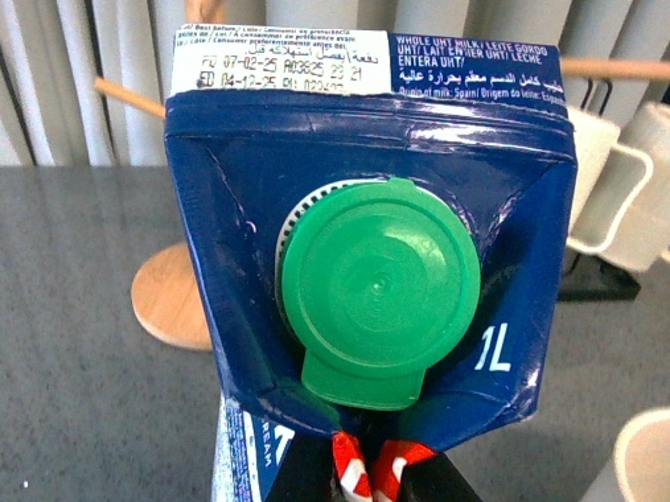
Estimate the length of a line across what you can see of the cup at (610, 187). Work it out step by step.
Real span ≈ 8.2 cm
Edges: (610, 120), (610, 243)
Apparent span = 243 − 120 = 123 px
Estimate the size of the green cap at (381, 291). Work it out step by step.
Real span ≈ 3.4 cm
Edges: (368, 183), (396, 408)
Apparent span = √((396 − 368)² + (408 − 183)²) = 227 px
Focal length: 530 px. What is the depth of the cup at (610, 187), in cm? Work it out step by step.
Distance = focal length × real span / apparent span = 530 × 8.2 / 123 = 35.3 cm
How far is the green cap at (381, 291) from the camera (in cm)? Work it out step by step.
Distance = focal length × real span / apparent span = 530 × 3.4 / 227 = 7.9 cm
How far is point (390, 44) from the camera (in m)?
0.09
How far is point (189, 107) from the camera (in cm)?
8.5
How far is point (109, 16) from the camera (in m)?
0.48
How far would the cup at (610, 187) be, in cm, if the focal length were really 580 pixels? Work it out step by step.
Distance = focal length × real span / apparent span = 580 × 8.2 / 123 = 38.7 cm
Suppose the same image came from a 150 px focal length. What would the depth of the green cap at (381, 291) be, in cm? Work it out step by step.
Distance = focal length × real span / apparent span = 150 × 3.4 / 227 = 2.2 cm
